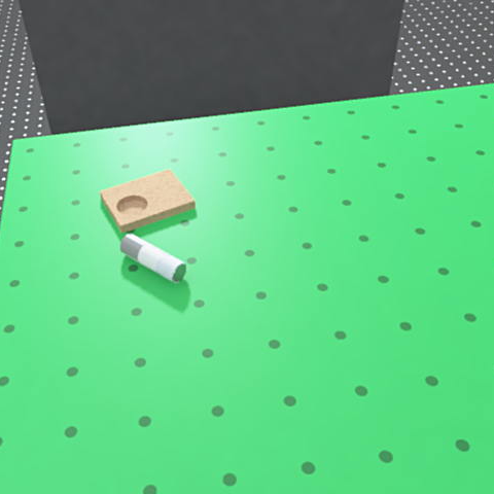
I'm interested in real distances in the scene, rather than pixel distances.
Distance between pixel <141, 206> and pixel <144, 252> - 0.09 m
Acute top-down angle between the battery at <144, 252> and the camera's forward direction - 53°
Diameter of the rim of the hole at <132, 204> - 0.03 m
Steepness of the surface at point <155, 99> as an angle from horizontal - 90°
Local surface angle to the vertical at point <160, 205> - 90°
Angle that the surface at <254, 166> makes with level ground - 0°
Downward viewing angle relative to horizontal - 43°
